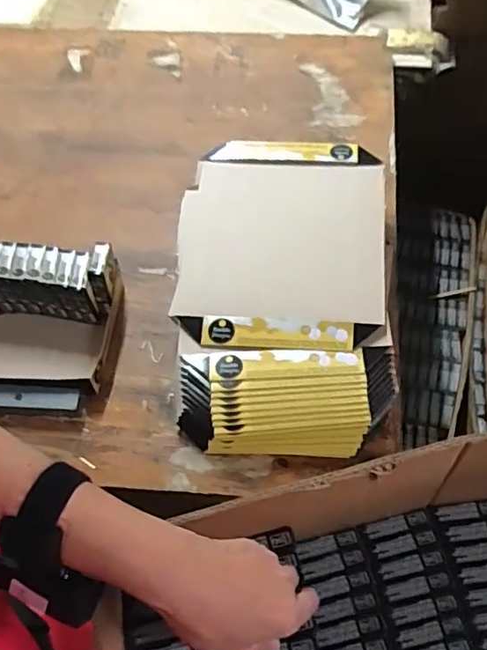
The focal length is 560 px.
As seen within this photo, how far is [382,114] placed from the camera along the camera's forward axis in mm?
1002

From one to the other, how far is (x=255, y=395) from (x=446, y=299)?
65.5 centimetres

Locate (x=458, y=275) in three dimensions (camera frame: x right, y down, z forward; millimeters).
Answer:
(445, -92, 1187)

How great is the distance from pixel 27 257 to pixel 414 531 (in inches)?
21.93

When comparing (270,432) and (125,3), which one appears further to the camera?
(125,3)

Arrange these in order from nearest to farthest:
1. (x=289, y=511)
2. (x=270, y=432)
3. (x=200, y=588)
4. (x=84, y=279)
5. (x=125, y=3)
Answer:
(x=200, y=588), (x=289, y=511), (x=270, y=432), (x=84, y=279), (x=125, y=3)

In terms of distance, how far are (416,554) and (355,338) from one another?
0.26 metres

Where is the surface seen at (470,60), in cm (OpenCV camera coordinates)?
(43.7, -48.6, 118.4)

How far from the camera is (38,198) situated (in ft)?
3.00

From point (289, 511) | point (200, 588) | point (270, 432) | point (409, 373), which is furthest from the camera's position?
point (409, 373)

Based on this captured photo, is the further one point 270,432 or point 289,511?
point 270,432

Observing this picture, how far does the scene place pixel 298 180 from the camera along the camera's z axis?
0.82 metres

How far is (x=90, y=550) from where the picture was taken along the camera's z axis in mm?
309

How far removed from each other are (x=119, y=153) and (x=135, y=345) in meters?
0.38

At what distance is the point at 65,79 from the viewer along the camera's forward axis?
3.595ft

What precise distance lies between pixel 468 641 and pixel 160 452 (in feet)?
1.26

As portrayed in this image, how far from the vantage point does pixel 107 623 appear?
0.37 m

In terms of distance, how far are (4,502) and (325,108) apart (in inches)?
34.31

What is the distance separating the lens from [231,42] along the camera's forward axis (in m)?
1.15

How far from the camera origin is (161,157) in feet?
3.15

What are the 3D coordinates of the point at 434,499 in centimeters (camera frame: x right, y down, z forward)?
(18.6, 17.0, 51.5)

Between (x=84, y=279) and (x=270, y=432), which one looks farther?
(x=84, y=279)

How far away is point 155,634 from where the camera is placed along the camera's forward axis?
405mm
